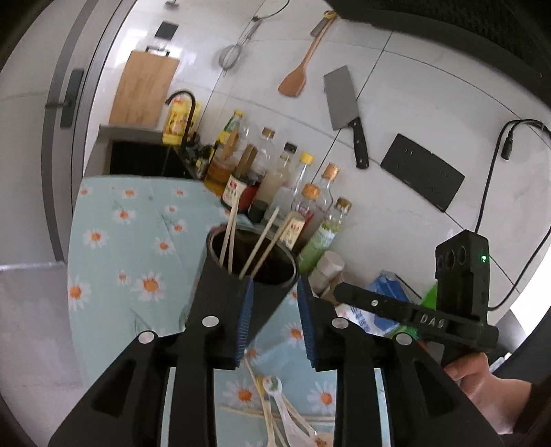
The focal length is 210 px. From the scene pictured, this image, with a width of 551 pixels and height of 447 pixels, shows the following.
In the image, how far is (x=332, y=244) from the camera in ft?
1.648

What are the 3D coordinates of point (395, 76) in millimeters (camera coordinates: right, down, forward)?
(277, -361, 341)

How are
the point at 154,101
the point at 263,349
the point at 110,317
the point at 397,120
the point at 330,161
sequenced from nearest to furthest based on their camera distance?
the point at 110,317 < the point at 263,349 < the point at 397,120 < the point at 330,161 < the point at 154,101

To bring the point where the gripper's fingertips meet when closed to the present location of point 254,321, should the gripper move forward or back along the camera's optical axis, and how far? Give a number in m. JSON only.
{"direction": "forward", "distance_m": 0.084}

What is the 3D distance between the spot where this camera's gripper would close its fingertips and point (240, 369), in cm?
20.8

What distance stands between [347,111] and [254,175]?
0.300 meters

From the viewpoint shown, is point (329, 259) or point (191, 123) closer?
point (329, 259)

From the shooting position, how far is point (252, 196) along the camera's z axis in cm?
59.0

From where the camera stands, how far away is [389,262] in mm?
407

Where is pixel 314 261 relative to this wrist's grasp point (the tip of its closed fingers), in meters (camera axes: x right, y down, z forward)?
(0.086, 0.036, 0.343)

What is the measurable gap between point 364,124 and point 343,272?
341mm

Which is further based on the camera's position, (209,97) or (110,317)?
(209,97)

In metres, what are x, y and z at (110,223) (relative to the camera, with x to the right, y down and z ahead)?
(-0.345, -0.013, 0.343)

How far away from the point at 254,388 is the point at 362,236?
37.1 centimetres

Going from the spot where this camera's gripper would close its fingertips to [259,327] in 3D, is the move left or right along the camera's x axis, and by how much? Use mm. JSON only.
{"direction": "left", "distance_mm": 21}

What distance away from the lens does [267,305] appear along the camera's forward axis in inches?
8.02

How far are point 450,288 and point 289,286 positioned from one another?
0.175m

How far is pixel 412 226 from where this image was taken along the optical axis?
370 millimetres

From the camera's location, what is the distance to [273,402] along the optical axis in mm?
222

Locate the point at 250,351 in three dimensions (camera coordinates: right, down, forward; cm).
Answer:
(-3.9, 18.3, 28.3)

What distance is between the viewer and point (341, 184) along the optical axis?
476 millimetres

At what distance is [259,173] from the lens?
0.569 m

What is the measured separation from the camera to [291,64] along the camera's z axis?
545mm

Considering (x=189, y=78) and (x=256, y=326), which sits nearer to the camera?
(x=256, y=326)

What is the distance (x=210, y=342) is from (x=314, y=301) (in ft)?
0.165

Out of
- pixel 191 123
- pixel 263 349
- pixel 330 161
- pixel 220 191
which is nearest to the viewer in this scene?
pixel 263 349

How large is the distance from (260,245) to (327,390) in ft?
0.856
